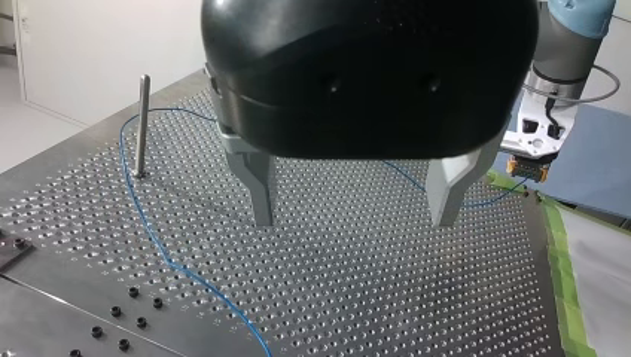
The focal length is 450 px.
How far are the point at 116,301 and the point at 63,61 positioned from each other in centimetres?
158.4

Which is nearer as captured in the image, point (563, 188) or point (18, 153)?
point (563, 188)

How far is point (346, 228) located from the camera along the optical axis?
2.326 feet

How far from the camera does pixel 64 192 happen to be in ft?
1.962

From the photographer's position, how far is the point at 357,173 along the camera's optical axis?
85.9 centimetres

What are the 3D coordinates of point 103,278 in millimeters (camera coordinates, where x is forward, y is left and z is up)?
(507, 242, -96)

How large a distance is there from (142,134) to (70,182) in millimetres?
114

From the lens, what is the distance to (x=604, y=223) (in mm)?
994

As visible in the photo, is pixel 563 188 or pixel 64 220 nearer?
pixel 64 220

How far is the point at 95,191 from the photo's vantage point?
0.618 m

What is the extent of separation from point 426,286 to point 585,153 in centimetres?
76.9

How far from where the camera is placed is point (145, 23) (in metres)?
1.561

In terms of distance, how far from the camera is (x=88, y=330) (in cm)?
45.2

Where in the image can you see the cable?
(146, 223)

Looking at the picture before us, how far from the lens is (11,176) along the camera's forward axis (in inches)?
23.45

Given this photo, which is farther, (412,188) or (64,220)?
(412,188)

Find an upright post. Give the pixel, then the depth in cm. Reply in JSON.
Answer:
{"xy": [140, 127], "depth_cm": 62.7}

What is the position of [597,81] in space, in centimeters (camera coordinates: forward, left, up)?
(141.9, -86.6, 34.9)

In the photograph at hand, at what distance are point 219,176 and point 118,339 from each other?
32.7 centimetres
